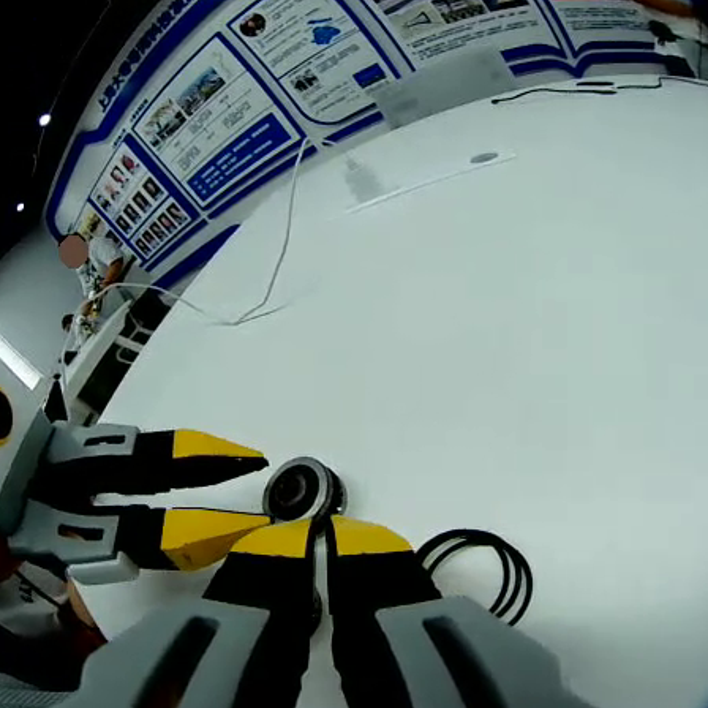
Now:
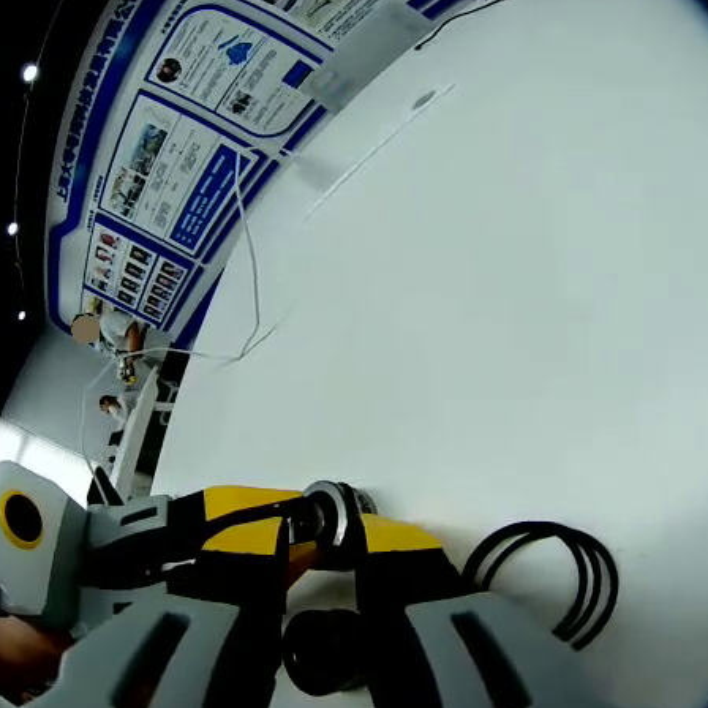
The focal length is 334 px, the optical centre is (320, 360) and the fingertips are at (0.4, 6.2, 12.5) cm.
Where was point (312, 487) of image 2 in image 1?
[296, 460]
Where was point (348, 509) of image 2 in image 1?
[328, 487]
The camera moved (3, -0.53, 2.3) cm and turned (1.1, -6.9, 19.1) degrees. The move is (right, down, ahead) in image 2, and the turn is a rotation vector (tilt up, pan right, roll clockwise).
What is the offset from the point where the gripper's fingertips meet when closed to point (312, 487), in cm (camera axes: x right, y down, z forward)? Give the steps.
In image 1: (296, 460)
Lens distortion: small
Corrected for the turn = (296, 460) rotated by (-1.1, 6.9, -19.1) degrees = (371, 463)
Disparity in x = 371 - 312 = 59 px
Pixels from centre = 371 - 320 = 51 px
Depth = (focal length * move right - pixels from centre * move ahead) / disparity = (334 * 3 - 51 * 2.3) / 59 = (1002 - 117.3) / 59 = 884.7 / 59 = 15.0 cm
Right of the camera: about -0.4 cm
Down from the camera: about 6.0 cm
Offset = (right, down, depth) - fingertips = (-0.4, 6.0, 15.0) - (0.4, 6.2, 12.5) = (-0.8, -0.2, 2.5) cm
Would closing now pinch that exact spot? no
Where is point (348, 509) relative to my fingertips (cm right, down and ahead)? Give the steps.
In image 1: (328, 487)
Lens distortion: small
Corrected for the turn = (328, 487) rotated by (-1.1, 6.9, -19.1) degrees = (412, 480)
Disparity in x = 412 - 348 = 64 px
Pixels from centre = 412 - 320 = 92 px
Depth = (focal length * move right - pixels from centre * move ahead) / disparity = (334 * 3 - 92 * 2.3) / 64 = (1002 - 211.6) / 64 = 790.4 / 64 = 12.3 cm
Right of the camera: about 1.1 cm
Down from the camera: about 5.9 cm
Offset = (right, down, depth) - fingertips = (1.1, 5.9, 12.3) - (0.4, 6.2, 12.5) = (0.7, -0.3, -0.2) cm
Would closing now pinch that exact spot? yes
